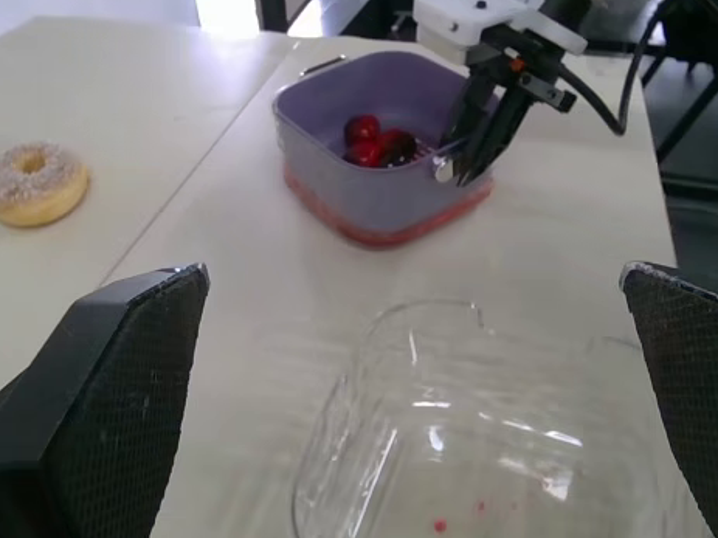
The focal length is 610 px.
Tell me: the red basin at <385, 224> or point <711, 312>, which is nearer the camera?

Point <711, 312>

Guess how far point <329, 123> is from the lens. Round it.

51 cm

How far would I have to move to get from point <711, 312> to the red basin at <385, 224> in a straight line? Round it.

35 cm

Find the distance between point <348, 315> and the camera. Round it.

39 cm

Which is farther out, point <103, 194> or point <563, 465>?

Point <103, 194>

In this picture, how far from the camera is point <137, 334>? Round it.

7 cm

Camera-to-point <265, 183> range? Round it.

50 cm

